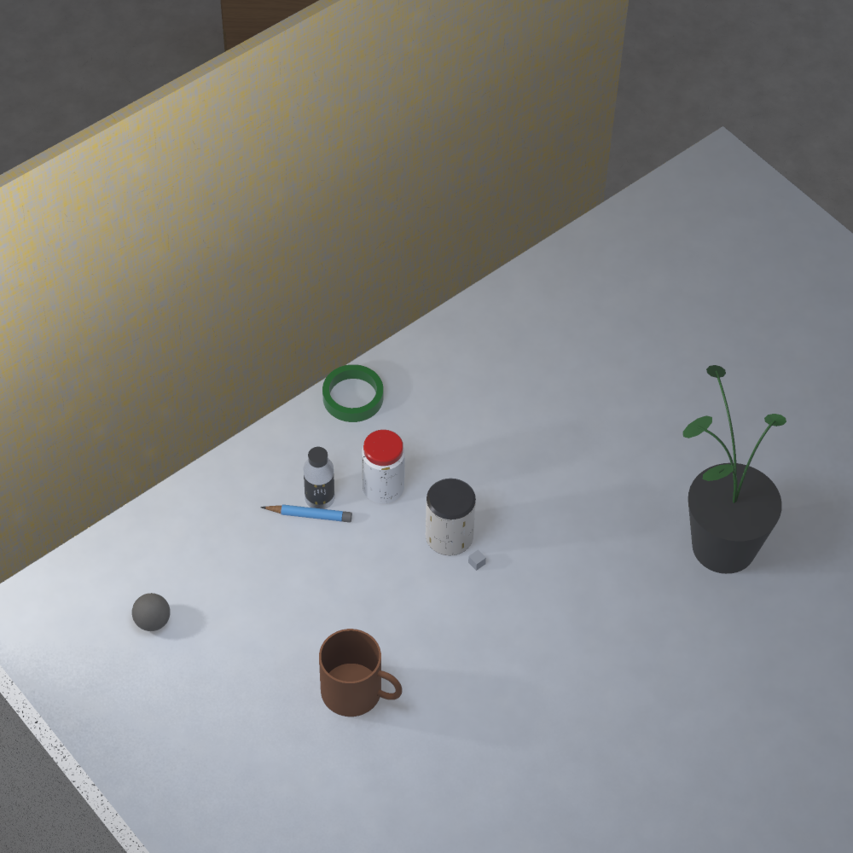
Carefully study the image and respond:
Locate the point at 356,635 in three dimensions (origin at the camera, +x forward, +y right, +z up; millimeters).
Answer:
(3074, -100, -301)

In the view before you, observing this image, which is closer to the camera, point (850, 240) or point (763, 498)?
point (763, 498)

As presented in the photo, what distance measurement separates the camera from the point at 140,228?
131.21 inches

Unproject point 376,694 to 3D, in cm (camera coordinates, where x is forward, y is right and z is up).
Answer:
(308.8, -7.2, -38.9)

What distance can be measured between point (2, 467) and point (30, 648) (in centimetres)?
46.0

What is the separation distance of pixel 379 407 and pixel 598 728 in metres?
0.653

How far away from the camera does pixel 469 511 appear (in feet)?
10.434

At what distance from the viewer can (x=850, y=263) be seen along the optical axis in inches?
142.17

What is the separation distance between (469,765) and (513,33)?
4.316 ft

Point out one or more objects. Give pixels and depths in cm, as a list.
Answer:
- bottle [319,479]: 323.8 cm
- marker [310,513]: 328.4 cm

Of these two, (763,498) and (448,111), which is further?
(448,111)

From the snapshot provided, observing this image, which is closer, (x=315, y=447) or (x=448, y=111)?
(x=315, y=447)

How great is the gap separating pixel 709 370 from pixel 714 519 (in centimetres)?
22.0

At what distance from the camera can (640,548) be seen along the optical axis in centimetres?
327.4

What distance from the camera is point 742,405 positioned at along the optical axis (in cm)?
343.4

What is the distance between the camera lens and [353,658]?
10.273ft

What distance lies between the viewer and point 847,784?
304.8cm

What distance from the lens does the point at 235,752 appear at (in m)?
3.062
